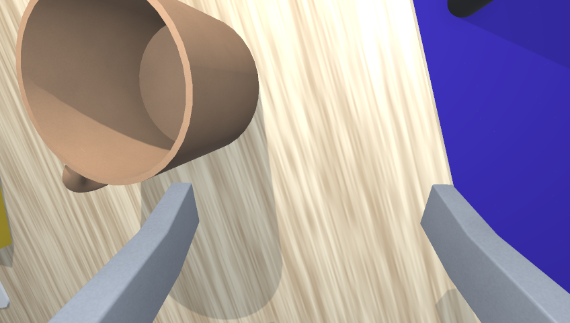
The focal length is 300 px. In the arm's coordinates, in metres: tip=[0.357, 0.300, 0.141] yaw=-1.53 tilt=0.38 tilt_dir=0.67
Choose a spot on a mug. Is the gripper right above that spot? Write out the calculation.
Mug: at (132, 86)
Spot straight below the gripper: (326, 168)
Gap right in the picture ≈ -0.134 m
Gap up in the picture ≈ 0.054 m
Picture right, in the arm's axes = (cos(yaw), sin(yaw)) = (cos(-1.53), sin(-1.53)) = (0.041, -0.999)
Picture up, in the arm's axes = (-sin(yaw), cos(yaw)) = (0.999, 0.041)
Move = gap right × picture right + gap up × picture up = -0.134 × (0.041, -0.999) + 0.054 × (0.999, 0.041) = (0.048, 0.136) m
New position = tip + move = (0.357, 0.300) + (0.048, 0.136) = (0.405, 0.436) m
Length of the move = √(0.048² + 0.136²) = 0.144 m
Lined up (within 0.02 m)? 0.144 ≥ 0.02, so no
